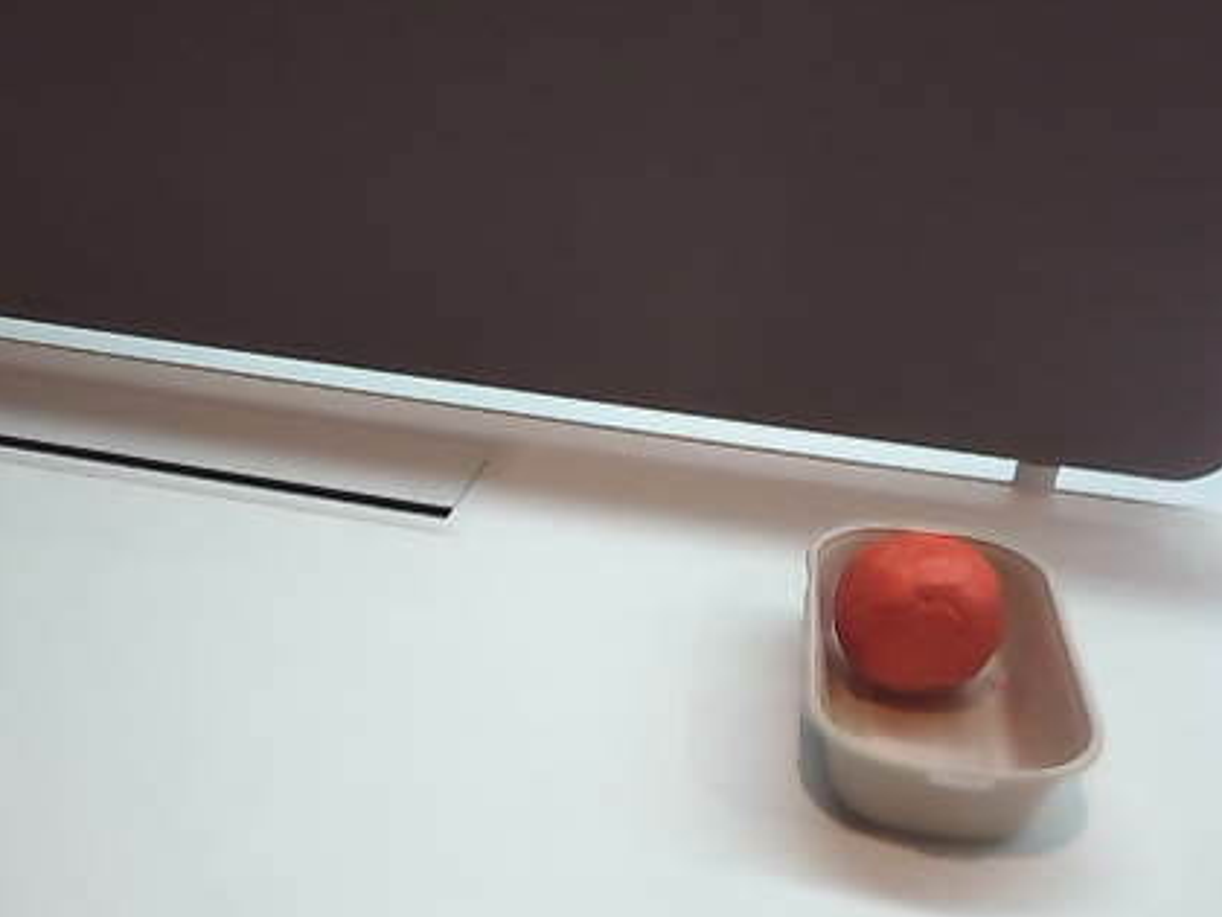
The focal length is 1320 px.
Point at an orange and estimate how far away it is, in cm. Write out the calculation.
Location: (915, 609)
Edge pixels: (836, 615), (1005, 615)
Size in pixels = 1005 − 836 = 169 px
Actual size ≈ 7.1 cm
Distance from the camera = focal length × actual size ÷ size in pixels = 1320 × 7.1 ÷ 169 = 55.5 cm
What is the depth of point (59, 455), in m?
0.781
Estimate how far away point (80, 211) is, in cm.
82.5
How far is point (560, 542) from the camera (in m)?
0.715
